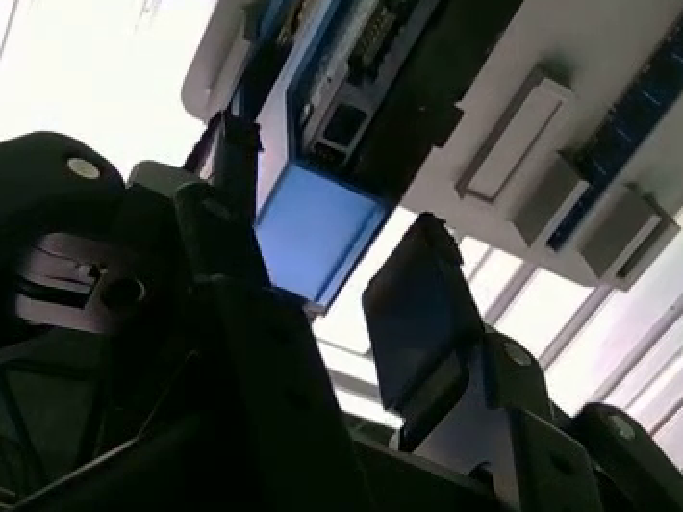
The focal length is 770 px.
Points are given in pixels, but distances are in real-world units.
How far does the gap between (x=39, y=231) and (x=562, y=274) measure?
29.0 centimetres

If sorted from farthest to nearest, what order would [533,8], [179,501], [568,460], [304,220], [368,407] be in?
[368,407] > [533,8] > [304,220] > [568,460] > [179,501]

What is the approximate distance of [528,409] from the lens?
0.114m

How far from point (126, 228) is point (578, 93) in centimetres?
23.8

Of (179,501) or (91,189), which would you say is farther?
(91,189)

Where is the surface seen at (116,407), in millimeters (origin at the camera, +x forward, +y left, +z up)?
(100, 30, -20)

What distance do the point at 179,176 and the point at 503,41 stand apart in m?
0.198

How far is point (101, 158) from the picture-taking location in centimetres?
11.2

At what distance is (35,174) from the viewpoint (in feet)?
0.328

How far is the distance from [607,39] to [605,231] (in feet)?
0.268

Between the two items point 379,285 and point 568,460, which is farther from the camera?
point 379,285

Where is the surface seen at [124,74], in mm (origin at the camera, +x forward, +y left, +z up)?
(290, 85, 71)

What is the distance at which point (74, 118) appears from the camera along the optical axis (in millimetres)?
298

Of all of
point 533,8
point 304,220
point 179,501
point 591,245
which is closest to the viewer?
point 179,501

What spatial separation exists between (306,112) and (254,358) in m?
0.078

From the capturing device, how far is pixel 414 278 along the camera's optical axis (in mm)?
150

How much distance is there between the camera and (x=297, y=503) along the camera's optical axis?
7.0 cm

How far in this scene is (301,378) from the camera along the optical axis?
8.6cm

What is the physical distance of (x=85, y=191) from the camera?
0.104 meters

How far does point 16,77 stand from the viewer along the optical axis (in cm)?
28.7

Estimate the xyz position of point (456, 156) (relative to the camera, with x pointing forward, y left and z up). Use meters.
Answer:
(0.312, -0.046, 0.040)

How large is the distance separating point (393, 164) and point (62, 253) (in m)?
0.070

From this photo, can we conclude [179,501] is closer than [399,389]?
Yes
